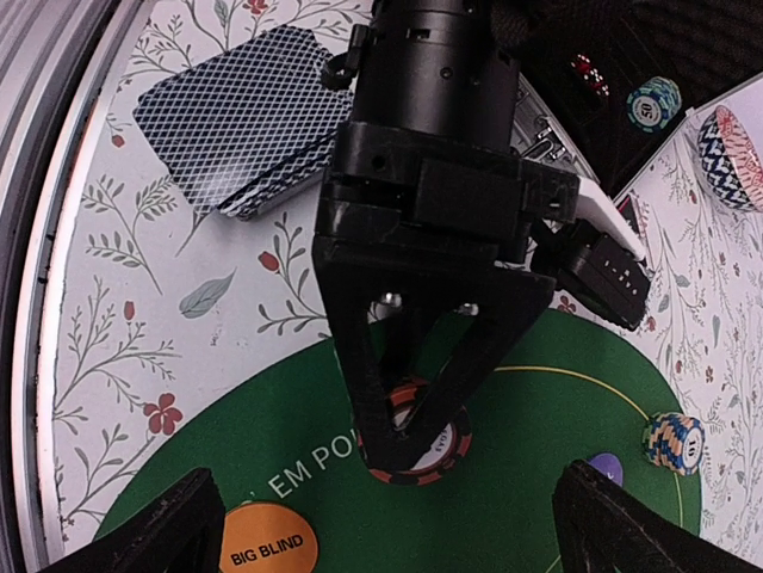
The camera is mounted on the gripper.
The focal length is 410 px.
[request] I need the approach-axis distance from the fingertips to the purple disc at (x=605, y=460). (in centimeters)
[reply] Counting only the direction the gripper points, the purple disc at (x=605, y=460) is ahead of the jaw tips by 8.6 centimeters.
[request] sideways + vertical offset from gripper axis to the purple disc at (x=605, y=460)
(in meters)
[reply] The in-plane displacement from the gripper axis to the purple disc at (x=605, y=460) amounts to 0.141 meters to the right and 0.108 meters down.
